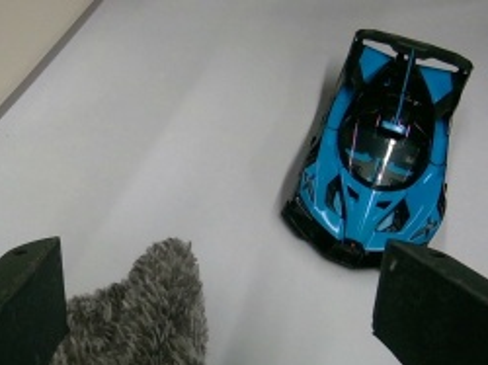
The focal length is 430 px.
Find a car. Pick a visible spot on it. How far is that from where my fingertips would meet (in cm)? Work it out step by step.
Where the fingertips would meet: pixel (219, 262), depth ≈ 11.4 cm
Car: pixel (366, 200), depth ≈ 19.4 cm
Ahead = object depth - fingertip depth = 19.4 - 11.4 = 8.0 cm
Right of the fingertips ≈ 7.4 cm
Down from the fingertips ≈ -2.3 cm
Total distance = √(ahead² + right² + down²) = √(8.0² + 7.4² + (-2.3)²) = 11.1 cm
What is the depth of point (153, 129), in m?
0.242
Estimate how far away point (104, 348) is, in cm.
14.5
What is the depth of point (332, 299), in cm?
19.0
